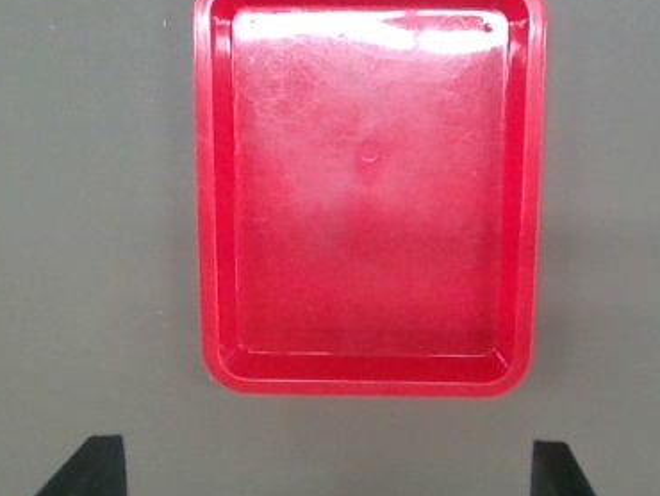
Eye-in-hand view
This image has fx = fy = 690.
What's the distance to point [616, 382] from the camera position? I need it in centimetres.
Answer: about 57.4 cm
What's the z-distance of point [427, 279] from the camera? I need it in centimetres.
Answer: about 57.1 cm
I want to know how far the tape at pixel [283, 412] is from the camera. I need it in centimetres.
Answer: not in the image
